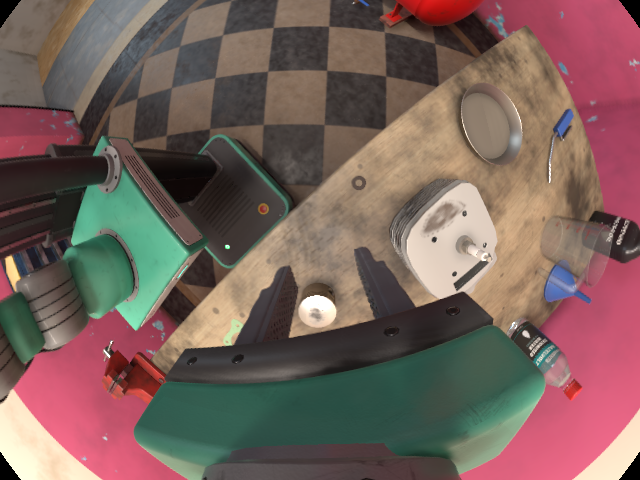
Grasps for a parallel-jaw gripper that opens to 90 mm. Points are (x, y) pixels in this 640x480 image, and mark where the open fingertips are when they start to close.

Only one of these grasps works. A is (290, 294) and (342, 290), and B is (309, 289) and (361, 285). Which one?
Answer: A

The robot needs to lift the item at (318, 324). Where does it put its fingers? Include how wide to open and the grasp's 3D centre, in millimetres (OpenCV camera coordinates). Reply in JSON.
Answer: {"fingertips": [[293, 300], [341, 303]], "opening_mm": 76, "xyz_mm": [-3, 98, 352]}

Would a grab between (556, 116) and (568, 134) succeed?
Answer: Yes

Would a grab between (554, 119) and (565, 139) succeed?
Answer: Yes

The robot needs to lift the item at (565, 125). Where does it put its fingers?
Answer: [[551, 115], [568, 142]]

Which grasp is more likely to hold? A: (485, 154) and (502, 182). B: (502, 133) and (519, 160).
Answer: B

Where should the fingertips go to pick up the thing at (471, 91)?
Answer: [[495, 83], [499, 114]]

